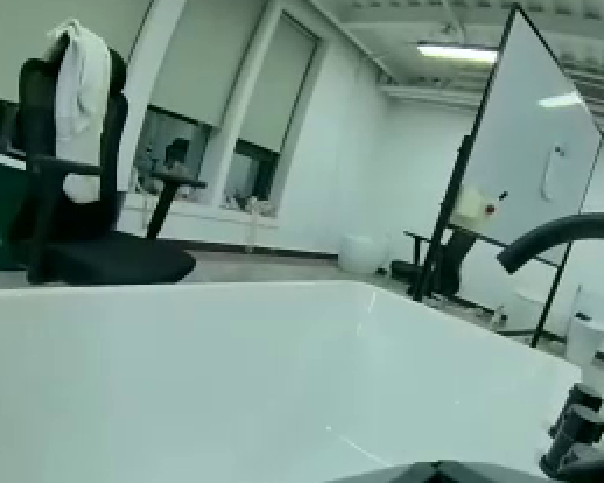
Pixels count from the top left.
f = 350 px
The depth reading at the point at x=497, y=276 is 3.71 meters.
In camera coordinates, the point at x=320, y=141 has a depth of 4.38 meters.
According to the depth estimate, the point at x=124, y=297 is 0.61 meters from the camera.
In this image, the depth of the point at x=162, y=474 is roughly 0.64 meters.
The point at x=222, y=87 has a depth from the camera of 3.52 meters.
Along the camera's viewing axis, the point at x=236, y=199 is 4.13 meters out.
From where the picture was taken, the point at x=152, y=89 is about 3.10 meters away.
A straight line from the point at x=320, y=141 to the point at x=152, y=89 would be 1.99 meters long.
